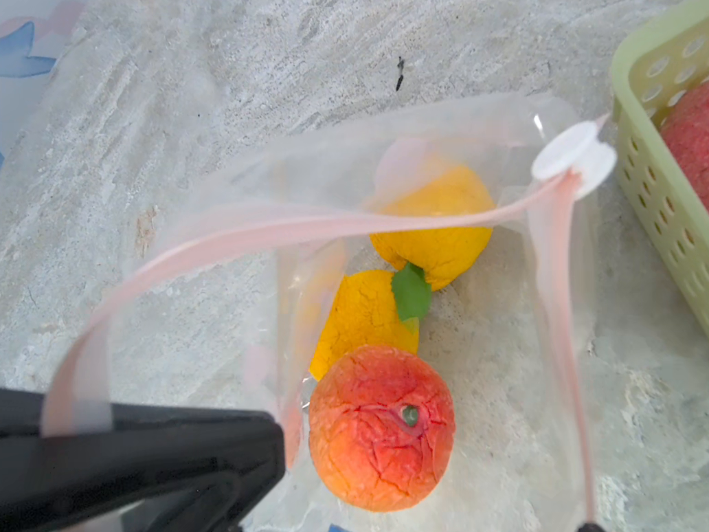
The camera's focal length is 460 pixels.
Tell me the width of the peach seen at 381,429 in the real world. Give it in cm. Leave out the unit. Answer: 5.9
